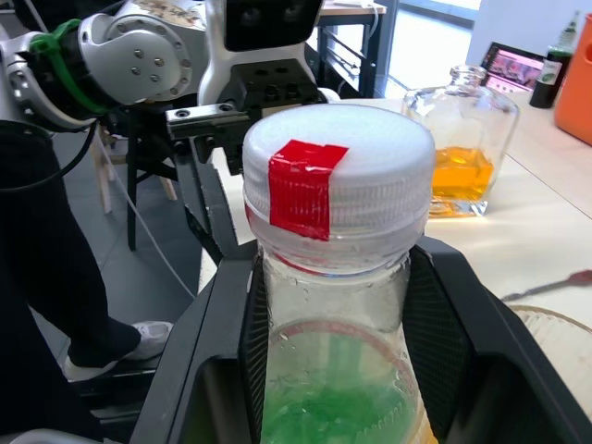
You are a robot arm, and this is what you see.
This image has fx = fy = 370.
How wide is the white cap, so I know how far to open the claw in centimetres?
Probably around 3.5 centimetres.
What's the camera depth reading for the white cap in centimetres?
6.2 centimetres.
